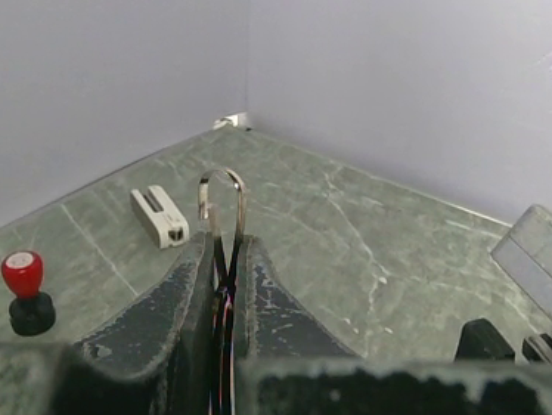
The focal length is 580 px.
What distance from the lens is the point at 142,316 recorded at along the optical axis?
9.0 centimetres

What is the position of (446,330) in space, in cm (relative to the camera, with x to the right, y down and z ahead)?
(16.4, 11.8, 56.9)

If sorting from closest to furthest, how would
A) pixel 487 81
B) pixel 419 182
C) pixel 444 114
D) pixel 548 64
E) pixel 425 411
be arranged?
pixel 425 411
pixel 548 64
pixel 487 81
pixel 444 114
pixel 419 182

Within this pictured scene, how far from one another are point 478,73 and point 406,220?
20.8 cm

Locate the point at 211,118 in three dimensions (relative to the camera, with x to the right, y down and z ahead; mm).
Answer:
(-105, -145, 940)

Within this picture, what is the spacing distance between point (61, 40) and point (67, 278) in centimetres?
27.9

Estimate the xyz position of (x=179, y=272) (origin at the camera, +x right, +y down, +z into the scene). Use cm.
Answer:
(-1.9, 1.3, 11.3)

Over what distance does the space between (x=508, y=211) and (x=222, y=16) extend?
49.7 centimetres

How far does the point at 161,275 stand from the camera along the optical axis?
617 millimetres

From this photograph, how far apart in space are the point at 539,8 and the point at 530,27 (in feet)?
0.077

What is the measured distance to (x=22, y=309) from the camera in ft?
1.724

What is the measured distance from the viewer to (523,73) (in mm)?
700

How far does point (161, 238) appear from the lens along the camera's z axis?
2.111 ft

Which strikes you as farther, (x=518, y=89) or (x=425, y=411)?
(x=518, y=89)

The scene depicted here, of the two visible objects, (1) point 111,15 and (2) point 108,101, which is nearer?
(1) point 111,15

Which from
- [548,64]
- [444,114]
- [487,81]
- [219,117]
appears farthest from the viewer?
[219,117]

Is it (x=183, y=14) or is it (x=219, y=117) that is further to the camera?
(x=219, y=117)

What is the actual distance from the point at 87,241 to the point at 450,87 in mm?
498

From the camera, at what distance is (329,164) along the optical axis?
0.842 meters

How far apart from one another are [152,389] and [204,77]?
0.877m

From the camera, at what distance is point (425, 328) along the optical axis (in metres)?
0.570

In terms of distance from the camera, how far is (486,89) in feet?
2.412

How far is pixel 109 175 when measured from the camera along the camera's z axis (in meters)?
0.795
